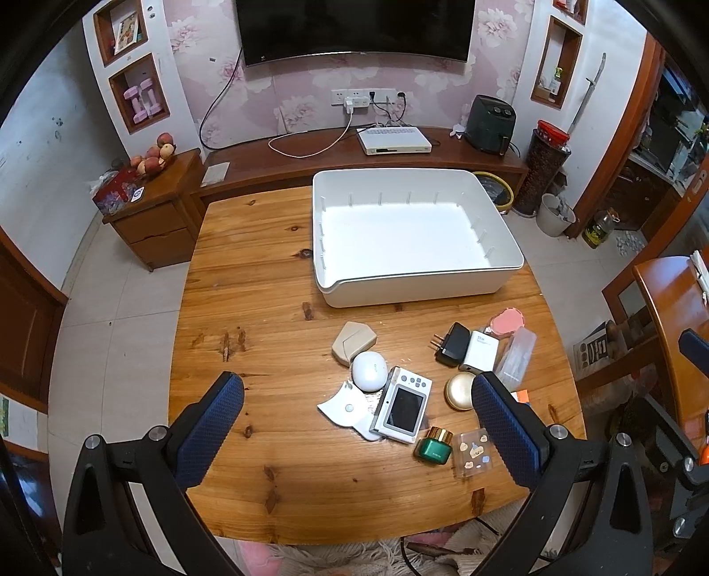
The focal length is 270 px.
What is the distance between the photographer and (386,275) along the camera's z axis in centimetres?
32.9

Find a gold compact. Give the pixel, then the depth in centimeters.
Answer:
(461,390), 32.3 centimeters

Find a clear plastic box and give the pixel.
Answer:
(473, 454)

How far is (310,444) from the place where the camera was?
0.30 m

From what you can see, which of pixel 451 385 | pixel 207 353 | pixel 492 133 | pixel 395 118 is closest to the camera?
pixel 451 385

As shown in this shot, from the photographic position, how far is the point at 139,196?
85.4 centimetres

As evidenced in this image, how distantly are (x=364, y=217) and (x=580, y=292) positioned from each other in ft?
4.75

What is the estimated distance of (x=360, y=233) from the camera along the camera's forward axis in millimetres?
475

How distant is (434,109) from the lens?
1.20m

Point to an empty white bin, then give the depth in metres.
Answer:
(448, 284), 0.360 metres

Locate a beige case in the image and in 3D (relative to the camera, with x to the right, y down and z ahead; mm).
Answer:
[353, 342], at (-2, 60, 351)

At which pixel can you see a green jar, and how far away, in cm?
[433, 450], 26.7 cm

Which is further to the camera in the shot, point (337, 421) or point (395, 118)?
point (395, 118)

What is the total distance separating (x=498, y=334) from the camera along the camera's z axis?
1.197ft

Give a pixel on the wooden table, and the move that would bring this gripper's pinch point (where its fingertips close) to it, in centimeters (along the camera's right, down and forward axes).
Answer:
(248, 284), offset (-17.5, -5.6, 29.2)

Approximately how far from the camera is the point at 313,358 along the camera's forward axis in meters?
0.36

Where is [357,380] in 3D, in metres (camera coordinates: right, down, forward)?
(0.003, 0.105, 0.331)

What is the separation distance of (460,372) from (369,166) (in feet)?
3.25

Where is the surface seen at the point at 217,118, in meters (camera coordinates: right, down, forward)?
(-0.713, -0.918, 1.051)

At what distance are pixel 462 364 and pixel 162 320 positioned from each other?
4.338 feet

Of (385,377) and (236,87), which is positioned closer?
(385,377)

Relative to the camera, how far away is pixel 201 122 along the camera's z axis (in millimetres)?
1035

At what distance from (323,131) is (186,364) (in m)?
1.32
